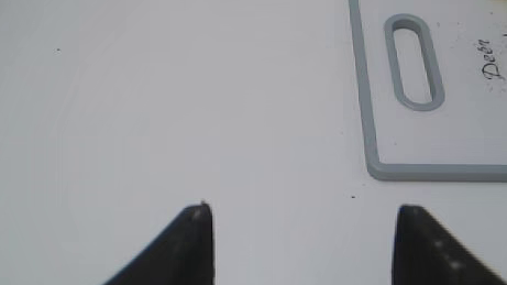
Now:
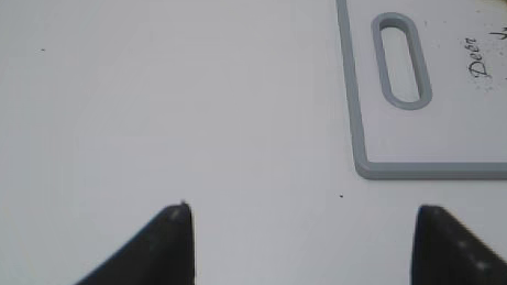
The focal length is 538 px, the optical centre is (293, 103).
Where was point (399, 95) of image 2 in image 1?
[411, 96]
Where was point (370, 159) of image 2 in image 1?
[381, 160]
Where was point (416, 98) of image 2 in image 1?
[428, 99]
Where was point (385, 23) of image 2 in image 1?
[398, 25]
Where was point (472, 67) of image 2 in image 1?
[485, 69]
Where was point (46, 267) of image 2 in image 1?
[61, 264]
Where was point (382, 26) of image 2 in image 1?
[394, 28]
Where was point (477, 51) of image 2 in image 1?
[491, 52]
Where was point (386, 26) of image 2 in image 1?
[399, 28]
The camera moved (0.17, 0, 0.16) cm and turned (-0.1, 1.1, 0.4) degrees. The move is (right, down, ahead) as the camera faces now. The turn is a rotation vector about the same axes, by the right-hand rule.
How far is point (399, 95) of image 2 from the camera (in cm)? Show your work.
Same point in image 1: (411, 96)
Lens distortion: small
With the camera's turn undone = (411, 96) rotated by (0.1, -1.1, -0.4) degrees = (400, 94)
Parallax in x = 400 - 399 = 1 px, too small to triangulate
Estimated depth ≈ 43.4 cm
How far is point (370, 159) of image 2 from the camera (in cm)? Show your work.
Same point in image 1: (381, 160)
Lens distortion: small
With the camera's turn undone = (381, 160) rotated by (0.1, -1.1, -0.4) degrees = (371, 158)
Parallax in x = 371 - 370 = 1 px, too small to triangulate
Estimated depth ≈ 39.5 cm
